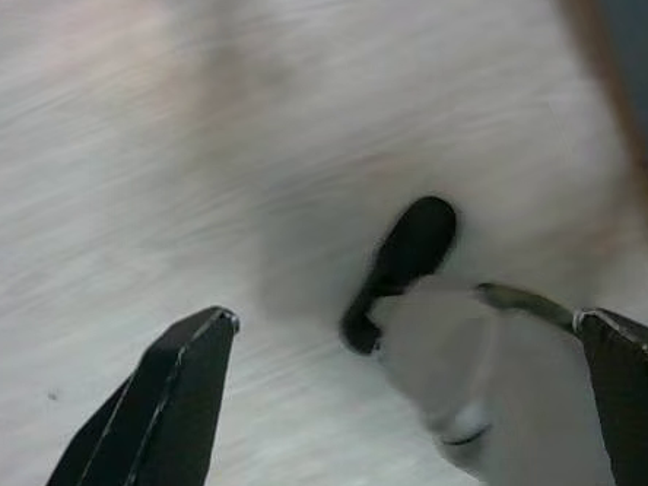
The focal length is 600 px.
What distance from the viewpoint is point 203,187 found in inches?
25.85

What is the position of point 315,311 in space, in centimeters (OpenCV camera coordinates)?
(-0.8, 7.6, 66.9)

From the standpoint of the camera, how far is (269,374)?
0.69 m

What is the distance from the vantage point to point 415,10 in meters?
0.64

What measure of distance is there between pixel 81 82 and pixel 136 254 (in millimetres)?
193

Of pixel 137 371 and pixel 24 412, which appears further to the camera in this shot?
pixel 24 412

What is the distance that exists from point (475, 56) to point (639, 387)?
2.025 feet

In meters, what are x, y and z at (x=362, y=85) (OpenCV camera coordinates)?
(0.043, -0.173, 0.648)

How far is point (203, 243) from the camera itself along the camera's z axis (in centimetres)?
66.8

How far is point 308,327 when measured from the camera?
0.67m

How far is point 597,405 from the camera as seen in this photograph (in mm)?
105

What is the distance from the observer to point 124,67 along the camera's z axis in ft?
2.12

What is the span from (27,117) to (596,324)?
67.5 centimetres

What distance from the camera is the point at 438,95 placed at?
2.128 ft

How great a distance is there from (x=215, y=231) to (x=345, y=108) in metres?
0.20

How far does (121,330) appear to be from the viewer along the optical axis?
0.68 meters

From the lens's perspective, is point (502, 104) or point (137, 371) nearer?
point (137, 371)

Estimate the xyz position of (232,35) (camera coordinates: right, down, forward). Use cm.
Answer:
(-9.8, -22.4, 64.4)

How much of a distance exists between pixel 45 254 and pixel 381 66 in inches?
16.47

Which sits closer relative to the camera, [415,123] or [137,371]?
[137,371]
